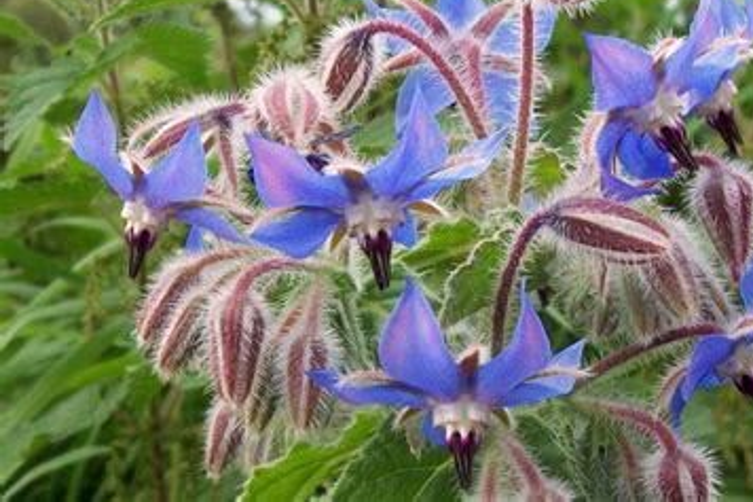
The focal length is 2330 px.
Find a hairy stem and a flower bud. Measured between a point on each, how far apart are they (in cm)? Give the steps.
Hairy stem: at (523, 109), depth ≈ 25.4 cm
Flower bud: at (608, 229), depth ≈ 23.8 cm
Difference across the image ≈ 1.6 cm
Depth difference = 25.4 − 23.8 = 1.6 cm
Straight-line distance = √(difference across the image² + depth difference²) = √(1.6² + 1.6²) = 2.3 cm
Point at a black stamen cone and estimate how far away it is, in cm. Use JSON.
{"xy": [379, 257], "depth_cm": 23.3}
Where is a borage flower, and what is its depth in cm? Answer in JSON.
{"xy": [455, 378], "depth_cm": 22.9}
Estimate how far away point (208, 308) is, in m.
0.247
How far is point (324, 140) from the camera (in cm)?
24.1
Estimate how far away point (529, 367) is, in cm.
22.8
